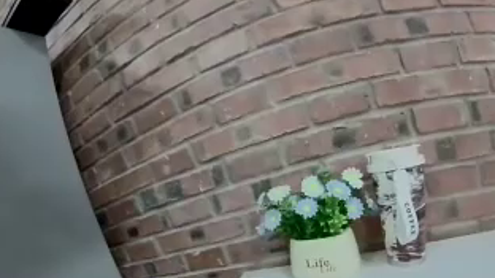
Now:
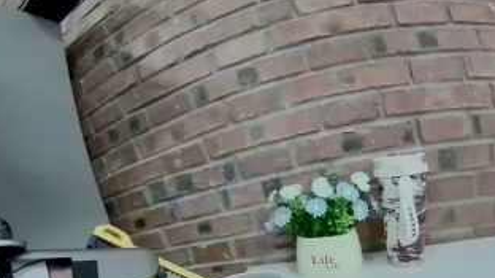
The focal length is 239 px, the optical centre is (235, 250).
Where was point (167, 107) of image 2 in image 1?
[153, 113]
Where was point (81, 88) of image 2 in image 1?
[69, 100]
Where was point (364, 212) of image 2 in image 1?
[358, 210]
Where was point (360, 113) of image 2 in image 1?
[350, 107]
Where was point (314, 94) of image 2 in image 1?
[301, 90]
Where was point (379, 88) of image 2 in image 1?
[369, 79]
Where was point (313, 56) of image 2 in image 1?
[297, 51]
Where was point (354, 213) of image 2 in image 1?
[348, 212]
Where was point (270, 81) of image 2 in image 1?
[254, 80]
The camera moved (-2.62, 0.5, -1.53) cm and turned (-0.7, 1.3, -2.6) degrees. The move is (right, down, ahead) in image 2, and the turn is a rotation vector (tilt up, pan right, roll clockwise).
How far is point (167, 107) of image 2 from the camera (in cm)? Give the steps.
Match in image 1: (153, 113)
Lens distortion: too large to triangulate
Depth by eye ~ 47.9 cm
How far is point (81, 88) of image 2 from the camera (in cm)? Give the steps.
Match in image 1: (69, 100)
Lens distortion: too large to triangulate
Depth by eye ~ 51.6 cm
